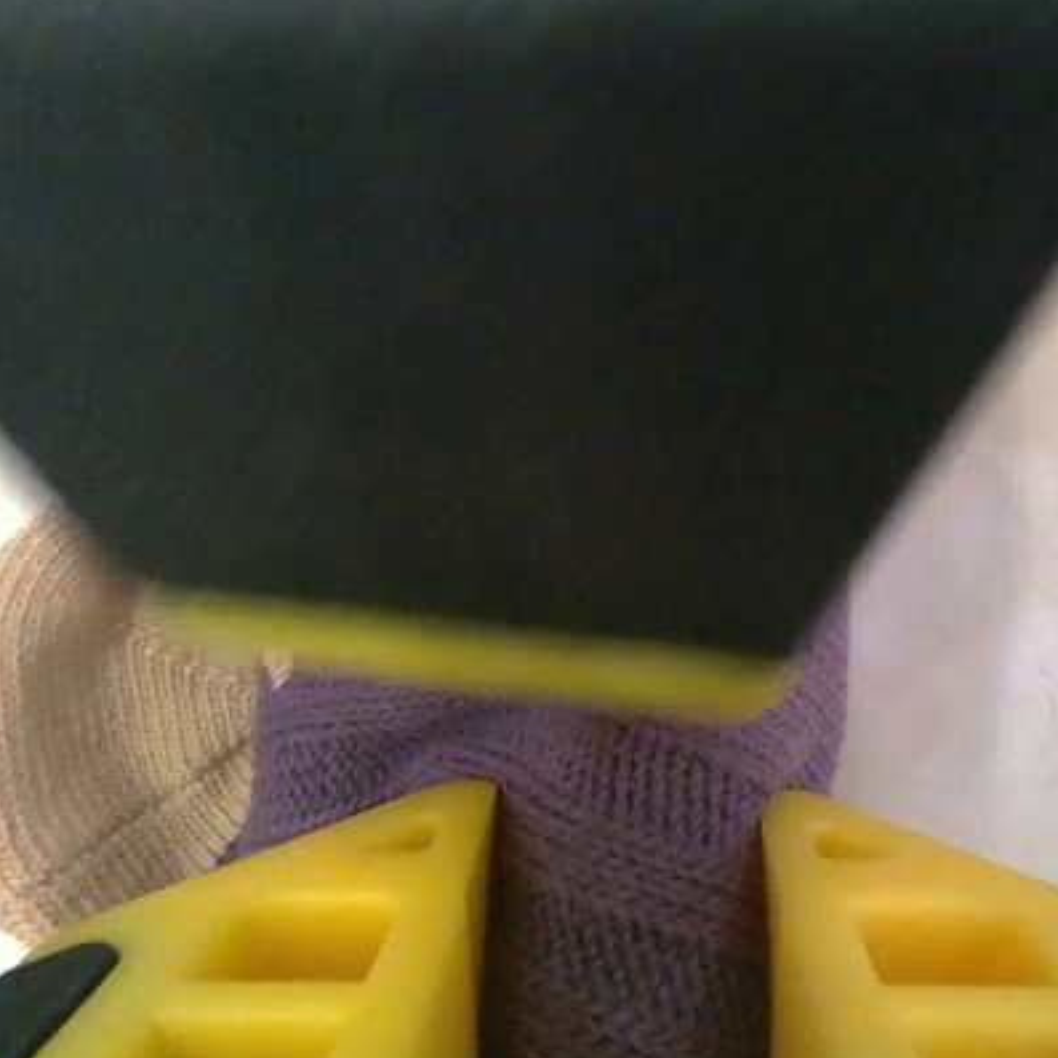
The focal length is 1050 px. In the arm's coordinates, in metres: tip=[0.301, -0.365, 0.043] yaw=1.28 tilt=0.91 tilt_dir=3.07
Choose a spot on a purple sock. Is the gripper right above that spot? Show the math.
Purple sock: pixel (624, 931)
Spot straight below the gripper: (625, 844)
Error right in the picture ≈ 0.003 m
Error up in the picture ≈ -0.007 m
Picture right, in the arm's axes = (cos(yaw), sin(yaw)) = (cos(1.28), sin(1.28)) = (0.287, 0.958)
Picture up, in the arm's axes = (-sin(yaw), cos(yaw)) = (-0.958, 0.287)
Move = error right × picture right + error up × picture up = 0.003 × (0.287, 0.958) + (-0.007) × (-0.958, 0.287) = (0.008, 0.001) m
New position = tip + move = (0.301, -0.365) + (0.008, 0.001) = (0.309, -0.364) m
Length of the move = √(0.008² + 0.001²) = 0.008 m
Lined up (within 0.02 m)? 0.008 < 0.02, so yes
